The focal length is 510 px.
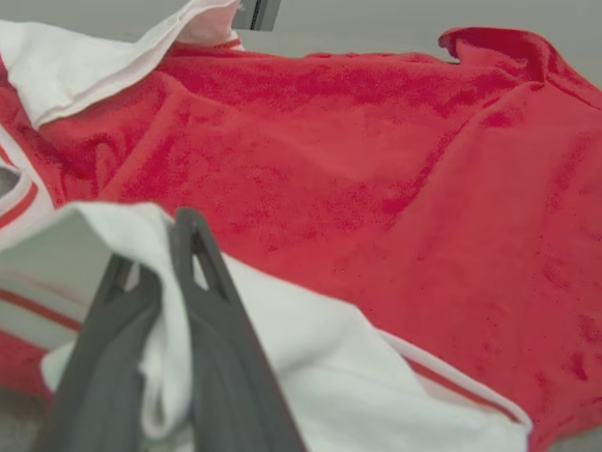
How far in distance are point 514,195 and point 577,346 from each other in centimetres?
7.1

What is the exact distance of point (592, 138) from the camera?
0.316m

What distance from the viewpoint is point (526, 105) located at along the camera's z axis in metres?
0.346

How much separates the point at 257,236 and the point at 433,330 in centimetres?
6.9

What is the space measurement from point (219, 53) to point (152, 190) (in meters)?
0.106

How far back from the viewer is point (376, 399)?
0.452ft

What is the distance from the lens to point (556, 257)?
243 mm

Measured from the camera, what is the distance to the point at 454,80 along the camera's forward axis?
336 mm

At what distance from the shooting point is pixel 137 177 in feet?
0.590

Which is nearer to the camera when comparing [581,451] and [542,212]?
[581,451]

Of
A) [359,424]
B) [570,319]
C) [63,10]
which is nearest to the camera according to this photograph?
[359,424]

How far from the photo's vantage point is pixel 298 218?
0.213 m

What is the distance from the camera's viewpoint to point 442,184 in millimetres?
239

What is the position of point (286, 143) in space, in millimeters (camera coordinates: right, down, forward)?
(-7, -36, 228)

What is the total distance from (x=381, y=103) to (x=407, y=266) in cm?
13.7

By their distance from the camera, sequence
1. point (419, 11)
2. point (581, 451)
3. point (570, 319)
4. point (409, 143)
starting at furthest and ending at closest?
point (419, 11)
point (409, 143)
point (570, 319)
point (581, 451)

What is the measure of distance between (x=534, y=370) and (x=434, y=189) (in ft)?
0.258

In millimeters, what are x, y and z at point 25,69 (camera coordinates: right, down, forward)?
(-121, -70, 202)

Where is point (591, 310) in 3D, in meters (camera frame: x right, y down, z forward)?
(0.110, 0.032, 0.228)

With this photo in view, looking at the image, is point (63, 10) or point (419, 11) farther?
point (419, 11)

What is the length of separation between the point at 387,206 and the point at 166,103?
0.106 metres

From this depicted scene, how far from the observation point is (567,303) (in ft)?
0.743

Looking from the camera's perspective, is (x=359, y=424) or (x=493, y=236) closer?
(x=359, y=424)
